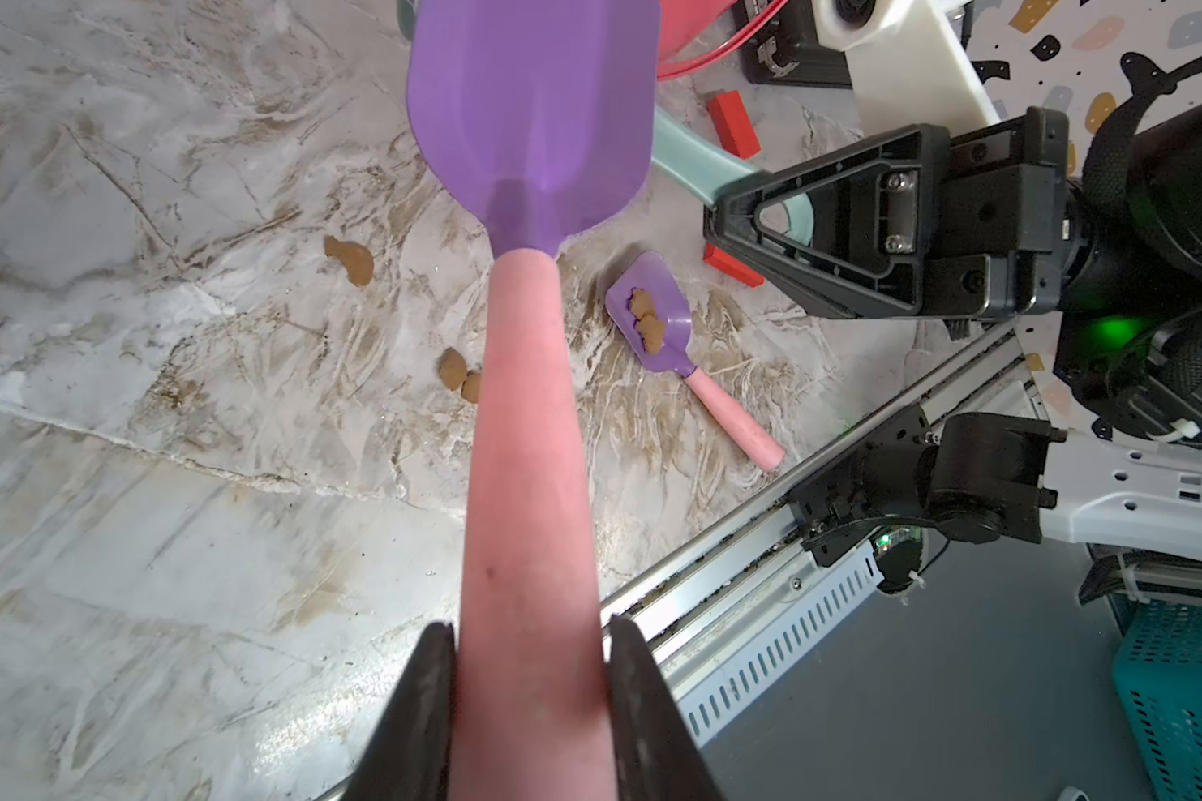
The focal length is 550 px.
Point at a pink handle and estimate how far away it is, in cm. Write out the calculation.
Location: (745, 430)
Edges: (691, 374), (778, 465)
Size in the image = √((778 - 691)² + (465 - 374)²) = 126 px
Real size ≈ 10.0 cm
Distance = focal length × real size / size in the image = 550 × 10.0 / 126 = 43.7 cm
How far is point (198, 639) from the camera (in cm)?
31.8
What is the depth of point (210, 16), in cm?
37.6
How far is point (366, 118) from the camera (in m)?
0.405
